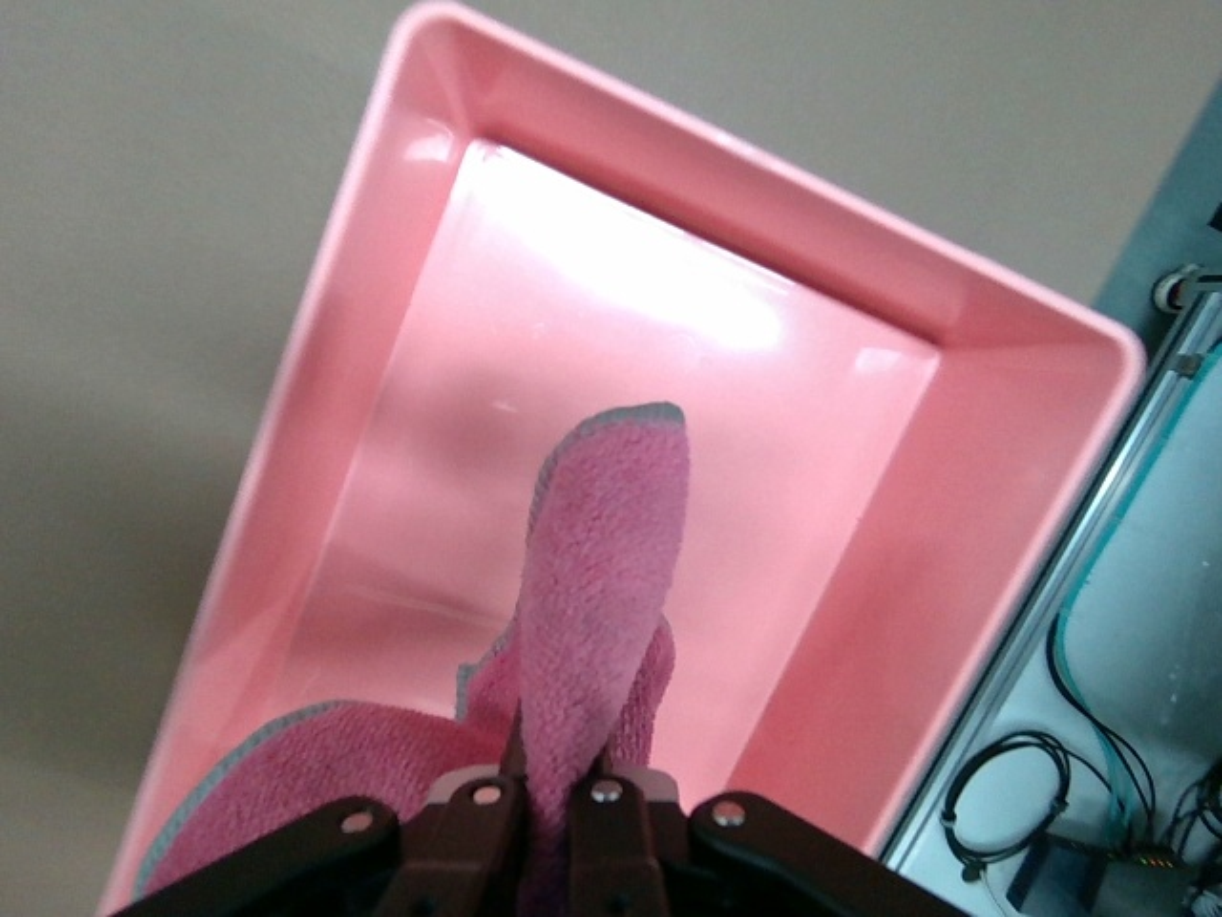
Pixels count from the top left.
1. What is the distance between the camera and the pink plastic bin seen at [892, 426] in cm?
The camera is 34.0 cm from the pink plastic bin seen at [892, 426].
